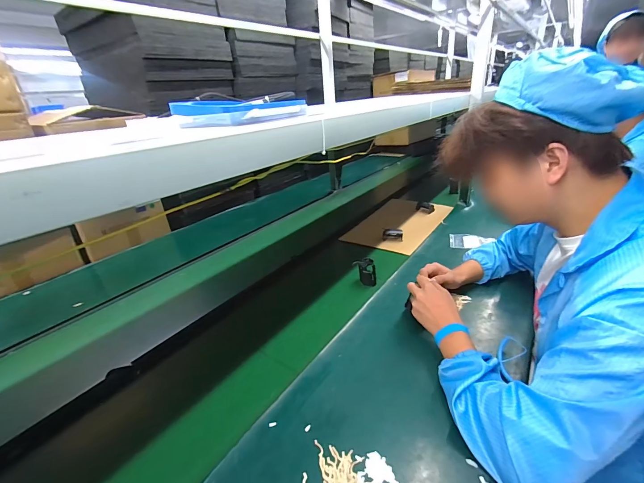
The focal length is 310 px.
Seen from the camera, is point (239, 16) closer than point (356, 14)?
Yes

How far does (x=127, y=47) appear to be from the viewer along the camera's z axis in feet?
4.089

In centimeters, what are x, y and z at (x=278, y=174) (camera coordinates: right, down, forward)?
(-26.4, -40.7, 186.7)

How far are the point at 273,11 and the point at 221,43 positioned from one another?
1.243 feet

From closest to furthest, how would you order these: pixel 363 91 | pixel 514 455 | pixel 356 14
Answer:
pixel 514 455 < pixel 356 14 < pixel 363 91

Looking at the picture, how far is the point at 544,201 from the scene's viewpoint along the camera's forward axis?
0.516m

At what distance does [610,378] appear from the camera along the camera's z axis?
0.376 m

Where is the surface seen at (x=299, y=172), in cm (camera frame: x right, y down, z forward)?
(-14.3, -43.7, 195.2)

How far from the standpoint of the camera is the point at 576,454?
1.205ft

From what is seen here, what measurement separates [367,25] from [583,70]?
2.231 metres

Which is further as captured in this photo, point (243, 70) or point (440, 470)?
point (243, 70)

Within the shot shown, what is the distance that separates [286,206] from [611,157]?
53.69 inches

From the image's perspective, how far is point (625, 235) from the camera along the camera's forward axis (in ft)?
1.451

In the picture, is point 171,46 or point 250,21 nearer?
point 171,46

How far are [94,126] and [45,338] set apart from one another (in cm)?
66.1

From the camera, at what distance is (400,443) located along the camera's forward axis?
1.591 ft

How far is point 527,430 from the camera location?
401mm

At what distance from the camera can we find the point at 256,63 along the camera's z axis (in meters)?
1.558

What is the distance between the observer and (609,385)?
37.5 centimetres

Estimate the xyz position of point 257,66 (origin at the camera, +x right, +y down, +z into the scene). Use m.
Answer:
(-0.327, -0.893, 1.570)

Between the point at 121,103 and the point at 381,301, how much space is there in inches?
57.56

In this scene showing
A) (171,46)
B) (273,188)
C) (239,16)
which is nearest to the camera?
(171,46)

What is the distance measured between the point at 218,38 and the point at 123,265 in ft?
3.495
